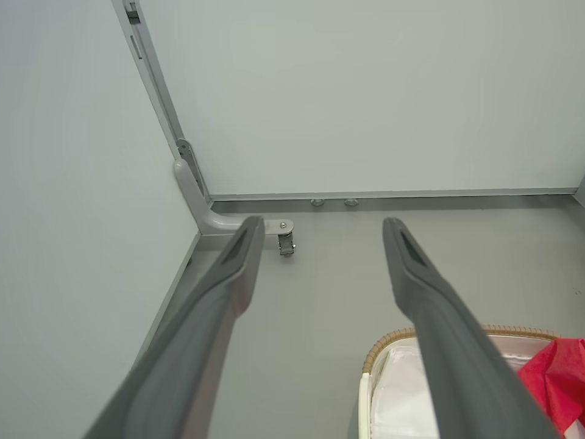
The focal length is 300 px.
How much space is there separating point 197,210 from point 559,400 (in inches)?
25.55

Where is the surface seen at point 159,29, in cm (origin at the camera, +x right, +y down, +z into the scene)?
(-24.1, -34.7, 53.9)

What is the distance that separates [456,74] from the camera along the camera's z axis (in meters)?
0.533

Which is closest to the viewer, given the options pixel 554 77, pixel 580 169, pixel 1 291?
pixel 1 291

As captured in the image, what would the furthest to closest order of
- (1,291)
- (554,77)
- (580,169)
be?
(580,169)
(554,77)
(1,291)

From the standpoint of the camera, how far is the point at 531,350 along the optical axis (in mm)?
371

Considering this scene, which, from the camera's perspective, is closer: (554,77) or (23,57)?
(23,57)

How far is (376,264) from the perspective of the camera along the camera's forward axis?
2.176 feet

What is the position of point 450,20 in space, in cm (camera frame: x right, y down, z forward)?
(27.5, -34.7, 47.7)

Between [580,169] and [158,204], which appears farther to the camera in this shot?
[580,169]

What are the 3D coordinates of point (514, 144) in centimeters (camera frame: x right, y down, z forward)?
(49.2, -16.7, 61.2)

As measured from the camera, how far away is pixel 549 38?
0.473m

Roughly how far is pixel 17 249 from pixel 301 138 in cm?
50.5

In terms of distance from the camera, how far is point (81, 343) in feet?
1.241

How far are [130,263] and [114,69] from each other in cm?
28.1

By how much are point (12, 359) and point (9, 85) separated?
0.261 m

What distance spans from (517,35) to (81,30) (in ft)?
2.219

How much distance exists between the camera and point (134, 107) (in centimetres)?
46.7

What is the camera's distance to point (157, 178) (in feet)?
1.754

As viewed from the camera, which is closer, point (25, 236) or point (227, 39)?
point (25, 236)

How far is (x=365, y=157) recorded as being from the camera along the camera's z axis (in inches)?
26.45

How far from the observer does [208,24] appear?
0.525 metres

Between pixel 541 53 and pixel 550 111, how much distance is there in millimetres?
130
